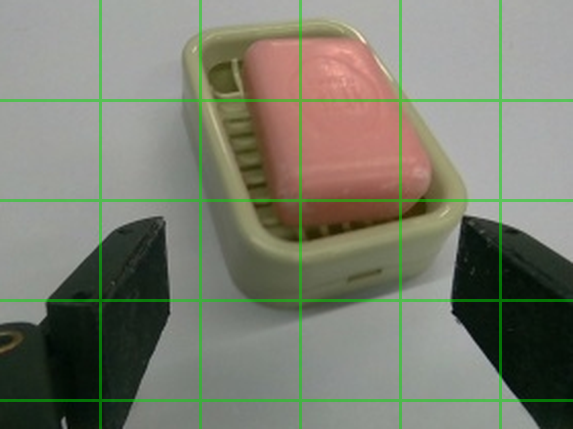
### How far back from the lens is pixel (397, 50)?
About 25.8 cm from the camera.

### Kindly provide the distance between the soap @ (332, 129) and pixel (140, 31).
Close to 15.0 cm.

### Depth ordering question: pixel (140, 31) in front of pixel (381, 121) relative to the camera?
No

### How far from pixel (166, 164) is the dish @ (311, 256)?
I get 8.6 cm.

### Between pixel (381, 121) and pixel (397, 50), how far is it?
roughly 12.7 cm

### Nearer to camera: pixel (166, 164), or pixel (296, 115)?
pixel (296, 115)

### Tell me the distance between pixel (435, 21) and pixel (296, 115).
Around 17.9 cm, point to point.

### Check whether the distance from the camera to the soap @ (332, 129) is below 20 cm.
Yes

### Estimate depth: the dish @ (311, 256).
13.9 cm from the camera.

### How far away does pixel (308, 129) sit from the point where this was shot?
That's 14.6 cm.

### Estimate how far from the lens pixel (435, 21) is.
About 28.0 cm from the camera.

